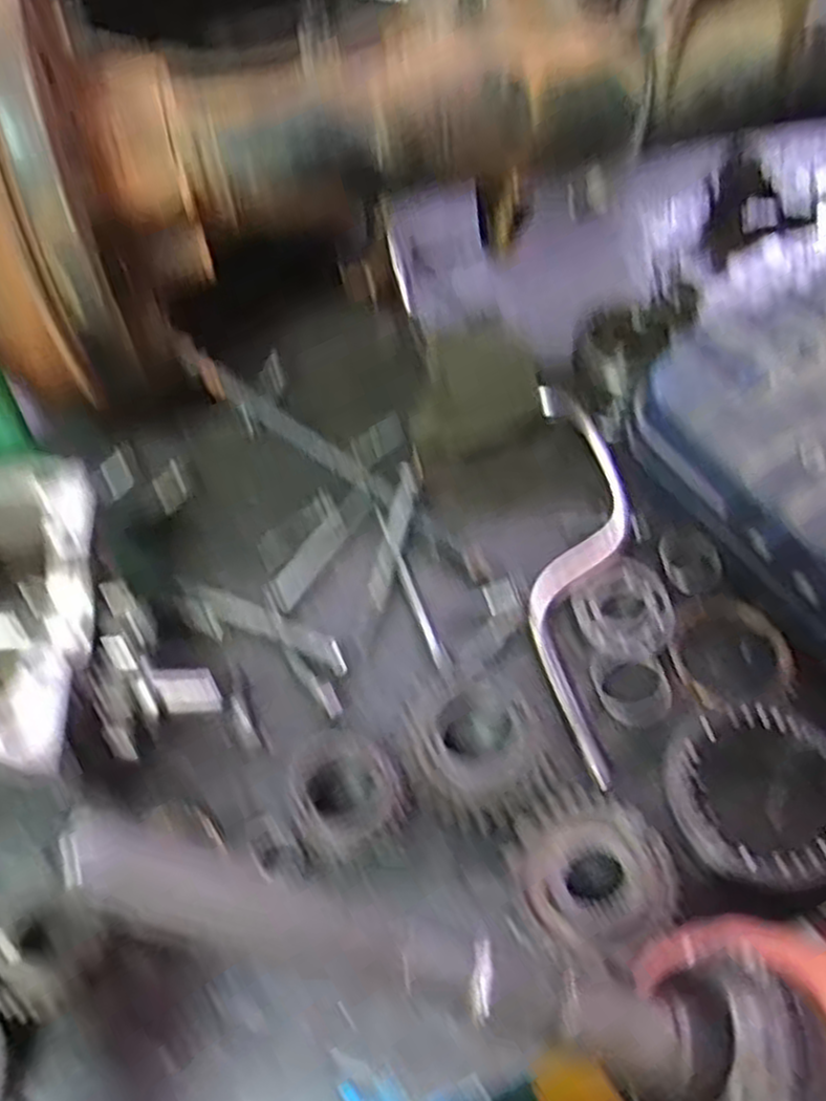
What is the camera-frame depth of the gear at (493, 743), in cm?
38.6
